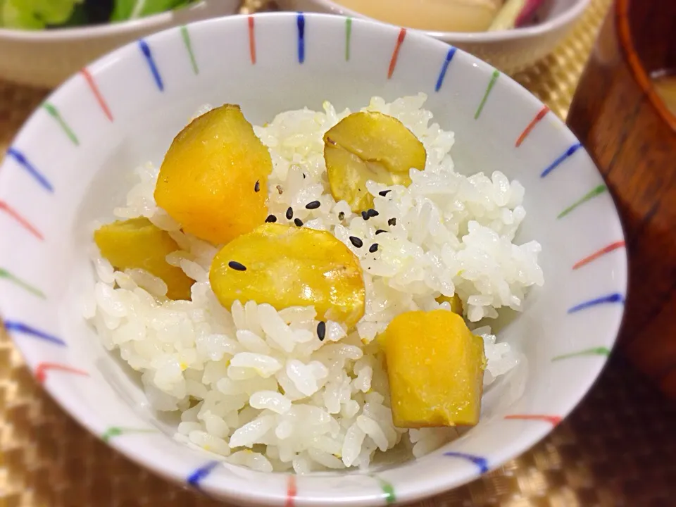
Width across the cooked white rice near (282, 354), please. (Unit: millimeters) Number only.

79

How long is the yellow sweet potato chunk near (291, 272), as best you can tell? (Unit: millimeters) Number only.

27

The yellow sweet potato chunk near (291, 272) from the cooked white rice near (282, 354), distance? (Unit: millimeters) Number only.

15

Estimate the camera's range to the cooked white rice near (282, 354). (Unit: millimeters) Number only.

163

